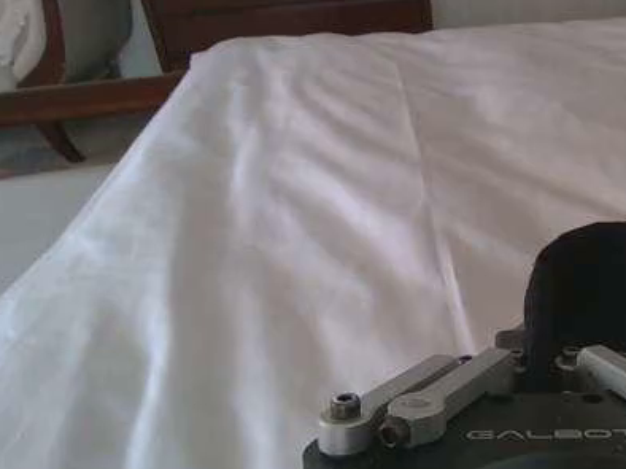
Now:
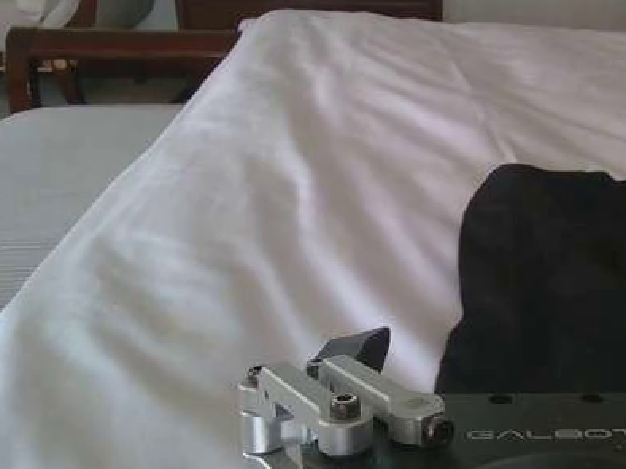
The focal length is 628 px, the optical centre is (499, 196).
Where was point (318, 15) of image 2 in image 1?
[266, 44]
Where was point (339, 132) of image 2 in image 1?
[240, 243]
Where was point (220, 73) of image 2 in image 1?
[135, 147]
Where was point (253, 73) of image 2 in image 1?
[166, 148]
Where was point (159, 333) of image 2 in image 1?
out of view
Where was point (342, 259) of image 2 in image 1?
out of view
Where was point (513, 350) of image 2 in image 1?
out of view
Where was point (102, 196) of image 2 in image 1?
out of view
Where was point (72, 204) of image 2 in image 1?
out of view
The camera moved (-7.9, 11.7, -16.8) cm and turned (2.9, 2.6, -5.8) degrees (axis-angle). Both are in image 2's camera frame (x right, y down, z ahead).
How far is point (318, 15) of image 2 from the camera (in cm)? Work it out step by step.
In image 1: (266, 44)
Lens distortion: small
Corrected for the turn = (266, 44) rotated by (-2.9, -2.6, 5.8) degrees = (251, 51)
Shift in x = 251 - 318 = -67 px
Pixels from centre = 251 - 499 = -248 px
Depth = (focal length * move right - pixels from centre * move ahead) / shift = (628 * (-7.9) - (-248) * (-16.8)) / (-67) = (-4961.2 - 4166.4) / (-67) = -9127.6 / (-67) = 136.2 cm
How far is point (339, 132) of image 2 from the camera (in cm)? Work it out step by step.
In image 1: (240, 243)
Lens distortion: small
Corrected for the turn = (240, 243) rotated by (-2.9, -2.6, 5.8) degrees = (200, 248)
Shift in x = 200 - 339 = -139 px
Pixels from centre = 200 - 499 = -299 px
Depth = (focal length * move right - pixels from centre * move ahead) / shift = (628 * (-7.9) - (-299) * (-16.8)) / (-139) = (-4961.2 - 5023.2) / (-139) = -9984.4 / (-139) = 71.8 cm
